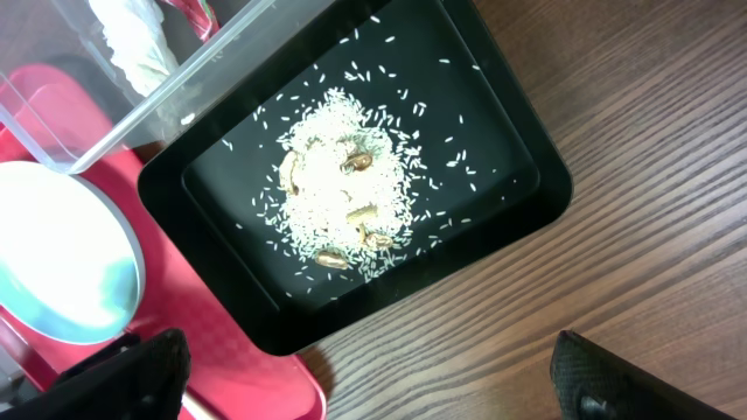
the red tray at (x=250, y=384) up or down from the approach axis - down
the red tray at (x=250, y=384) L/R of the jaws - left
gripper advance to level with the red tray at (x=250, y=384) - 19.7 centimeters
